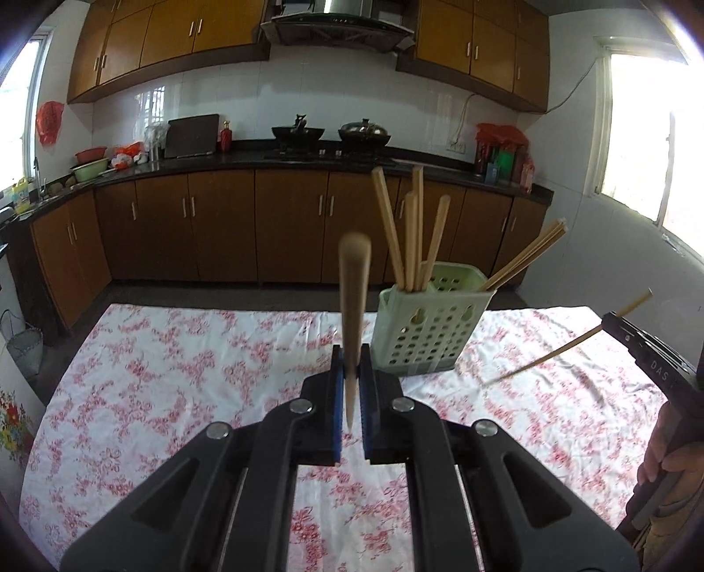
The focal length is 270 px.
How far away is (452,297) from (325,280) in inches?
53.31

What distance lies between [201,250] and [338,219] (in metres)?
0.807

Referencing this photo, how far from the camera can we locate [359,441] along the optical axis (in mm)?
262

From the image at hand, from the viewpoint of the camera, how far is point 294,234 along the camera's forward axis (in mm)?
1422

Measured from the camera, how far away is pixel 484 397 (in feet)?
1.063

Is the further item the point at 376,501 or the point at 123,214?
the point at 123,214

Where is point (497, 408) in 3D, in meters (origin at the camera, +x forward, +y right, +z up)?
(0.306, 0.204, -0.168)

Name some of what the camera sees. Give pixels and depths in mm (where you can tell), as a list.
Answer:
- floral tablecloth (176, 387): 277 mm
- wooden chopstick (353, 299)
- pale green perforated holder (431, 326): 305 mm

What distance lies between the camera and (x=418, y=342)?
319 millimetres

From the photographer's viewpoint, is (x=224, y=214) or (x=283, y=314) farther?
(x=224, y=214)

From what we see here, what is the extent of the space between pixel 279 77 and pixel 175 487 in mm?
2028

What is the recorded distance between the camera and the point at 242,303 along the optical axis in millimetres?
1453

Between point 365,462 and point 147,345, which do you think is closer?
point 365,462

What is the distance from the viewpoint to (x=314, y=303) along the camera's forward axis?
153.2 cm

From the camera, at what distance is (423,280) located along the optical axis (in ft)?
0.851

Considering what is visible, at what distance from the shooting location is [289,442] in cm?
6.2

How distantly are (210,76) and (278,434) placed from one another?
2.155 m

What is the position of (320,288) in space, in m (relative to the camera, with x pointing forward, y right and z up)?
(1.673, -0.186, -0.007)
